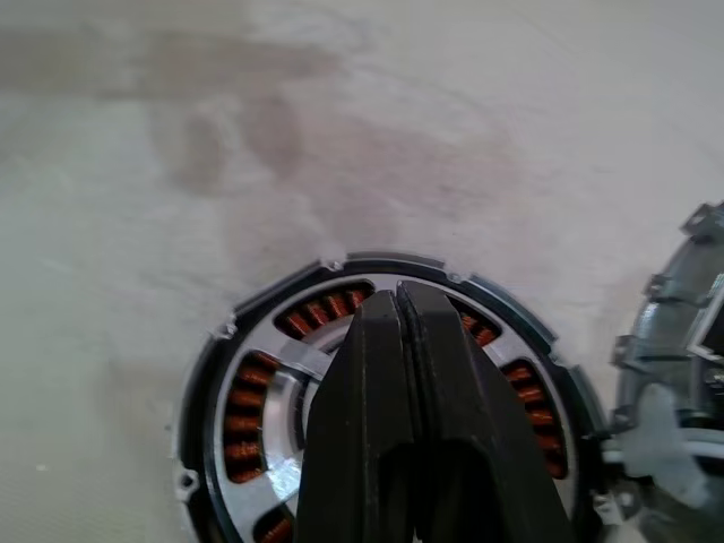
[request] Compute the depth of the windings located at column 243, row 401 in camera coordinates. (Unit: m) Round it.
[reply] 0.10m
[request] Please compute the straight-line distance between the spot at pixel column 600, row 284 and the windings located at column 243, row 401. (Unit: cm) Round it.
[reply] 13cm
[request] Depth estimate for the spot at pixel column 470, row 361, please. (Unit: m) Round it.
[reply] 0.07m
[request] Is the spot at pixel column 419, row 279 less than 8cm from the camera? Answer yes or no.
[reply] No
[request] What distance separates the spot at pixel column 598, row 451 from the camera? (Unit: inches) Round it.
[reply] 4in
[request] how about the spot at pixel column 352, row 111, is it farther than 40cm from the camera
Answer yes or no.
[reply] No
